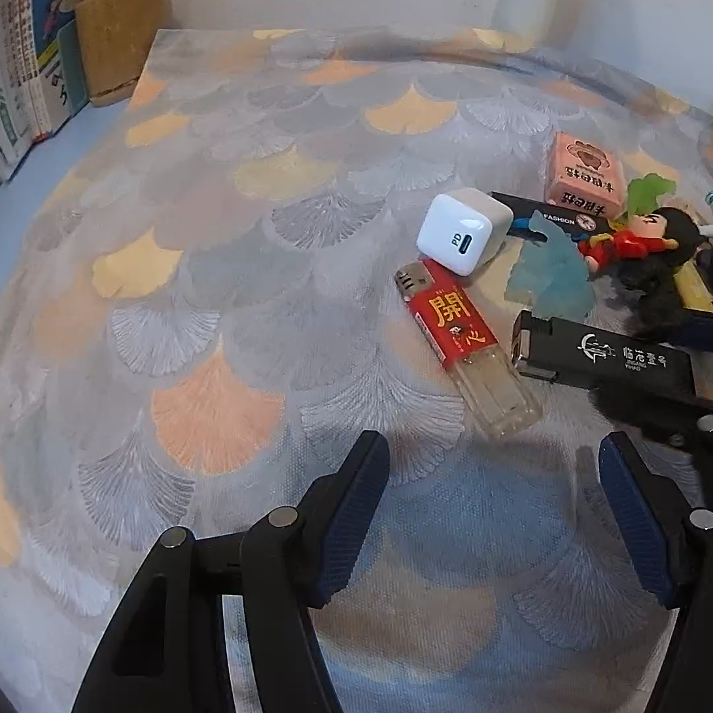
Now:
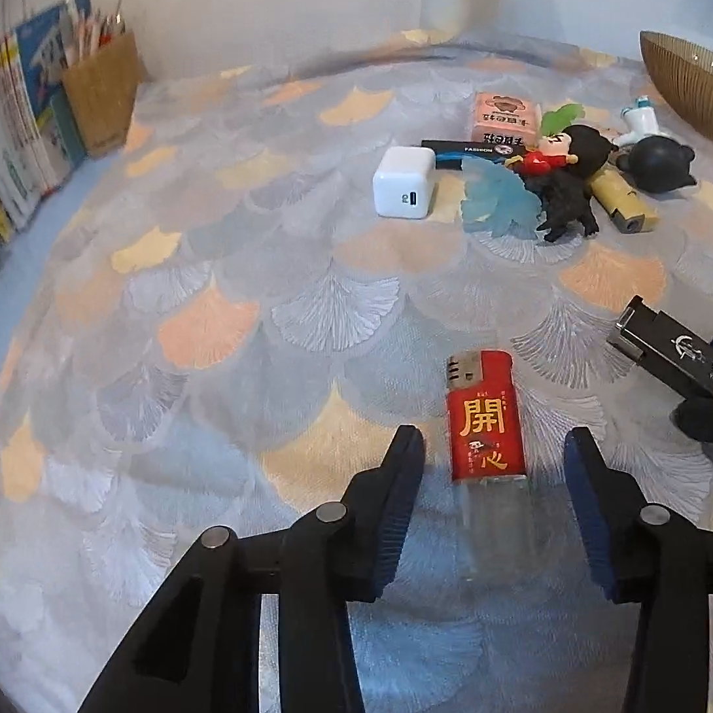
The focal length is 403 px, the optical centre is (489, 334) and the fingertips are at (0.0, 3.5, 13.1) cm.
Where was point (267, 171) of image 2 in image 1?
[295, 180]
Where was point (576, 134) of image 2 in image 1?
[670, 218]
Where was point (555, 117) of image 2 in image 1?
[642, 187]
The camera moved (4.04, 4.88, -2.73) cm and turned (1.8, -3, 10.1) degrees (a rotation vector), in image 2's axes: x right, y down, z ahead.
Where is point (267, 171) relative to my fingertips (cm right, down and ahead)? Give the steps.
In image 1: (295, 180)
Lens distortion: too large to triangulate
Depth by eye ≈ 20.9 cm
Right of the camera ≈ -13.9 cm
Down from the camera ≈ -10.2 cm
From the fingertips = (right, down, depth) - fingertips = (-13.9, -10.2, 20.9) - (0.0, 3.5, 13.1) = (-13.9, -13.7, 7.8) cm
Between the fingers? no
